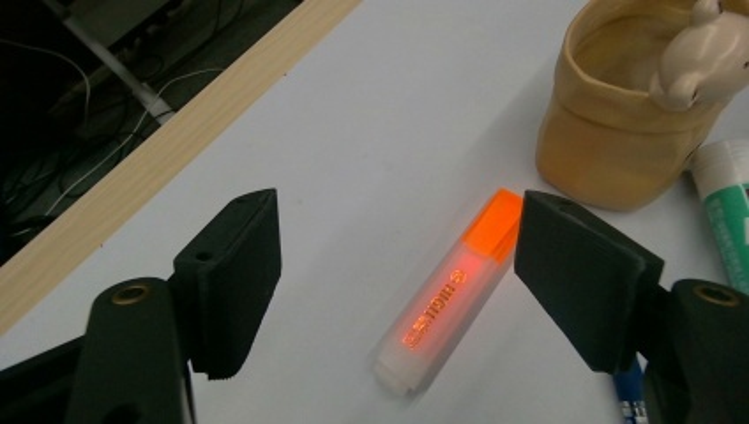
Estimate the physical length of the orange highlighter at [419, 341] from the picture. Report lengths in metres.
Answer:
0.119 m
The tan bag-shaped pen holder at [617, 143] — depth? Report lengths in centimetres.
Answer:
16.6 cm
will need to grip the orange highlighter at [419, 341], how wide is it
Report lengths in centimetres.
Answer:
3.1 cm
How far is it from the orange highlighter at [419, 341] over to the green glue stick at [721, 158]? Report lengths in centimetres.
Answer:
16.8 cm
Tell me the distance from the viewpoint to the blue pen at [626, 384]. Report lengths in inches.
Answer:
6.2 in
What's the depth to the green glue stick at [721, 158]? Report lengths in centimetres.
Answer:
18.0 cm
